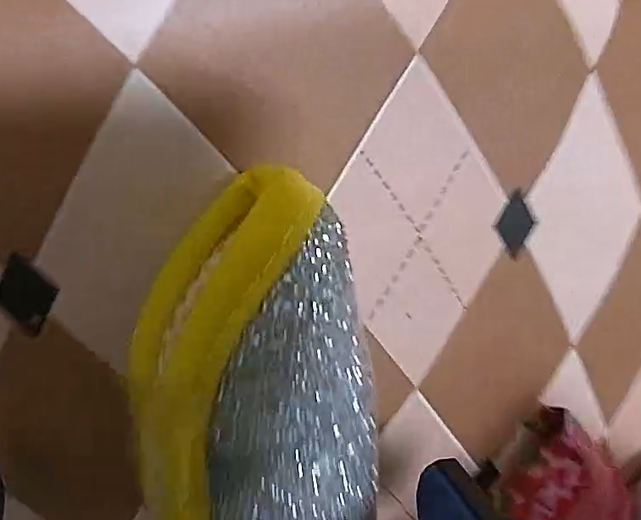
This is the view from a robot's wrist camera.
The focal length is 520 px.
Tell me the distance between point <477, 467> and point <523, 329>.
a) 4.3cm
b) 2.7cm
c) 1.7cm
a) 4.3cm
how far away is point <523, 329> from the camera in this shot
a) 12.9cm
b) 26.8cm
a) 12.9cm
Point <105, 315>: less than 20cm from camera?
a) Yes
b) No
a) Yes
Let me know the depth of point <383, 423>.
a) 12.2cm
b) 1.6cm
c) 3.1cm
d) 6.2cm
a) 12.2cm
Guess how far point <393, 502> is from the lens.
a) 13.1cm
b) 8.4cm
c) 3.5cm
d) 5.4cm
a) 13.1cm
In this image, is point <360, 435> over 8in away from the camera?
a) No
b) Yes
a) No
